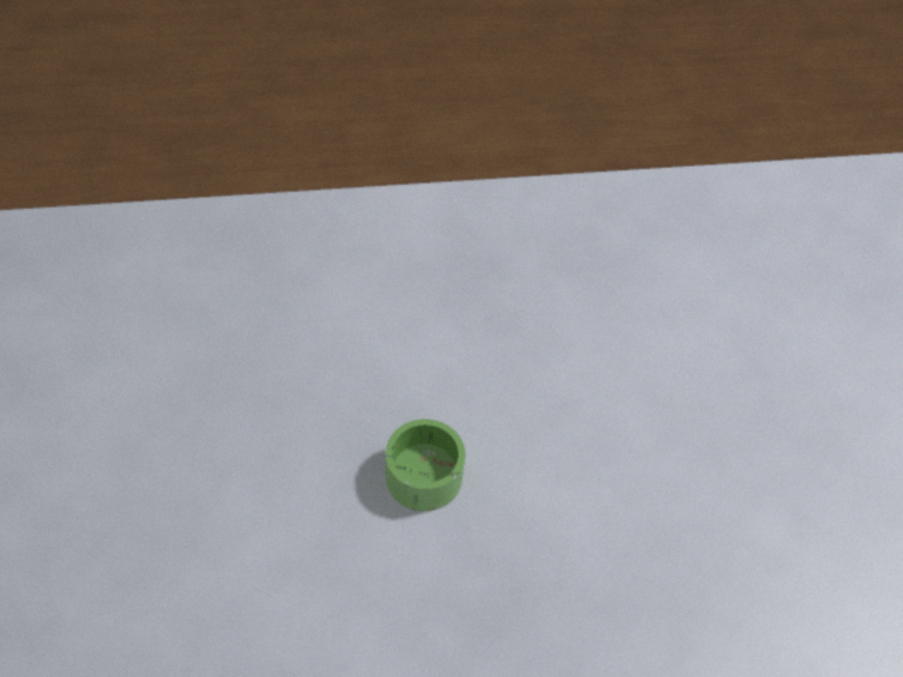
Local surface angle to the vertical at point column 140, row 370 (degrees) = 90
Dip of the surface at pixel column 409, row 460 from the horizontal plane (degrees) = 0
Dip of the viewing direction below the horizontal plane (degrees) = 55
